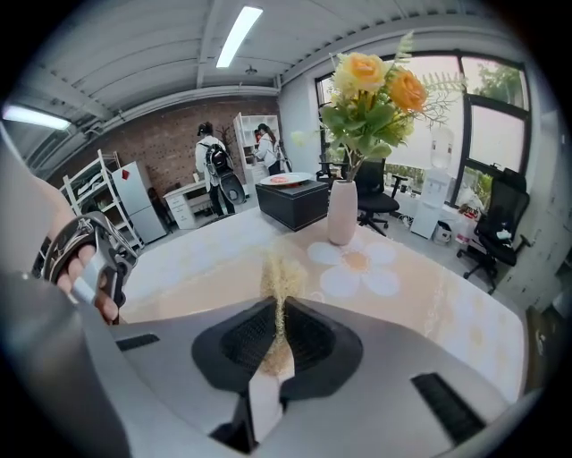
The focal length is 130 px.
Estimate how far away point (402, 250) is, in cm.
22.1
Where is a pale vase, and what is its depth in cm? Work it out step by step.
Location: (341, 210)
Edge pixels: (328, 211), (357, 214)
Apparent size = √((357 - 328)² + (214 - 211)²) = 29 px
True size ≈ 5.3 cm
Depth = focal length × true size / apparent size = 130 × 5.3 / 29 = 23.8 cm
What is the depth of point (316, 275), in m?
0.215
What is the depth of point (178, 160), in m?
2.138
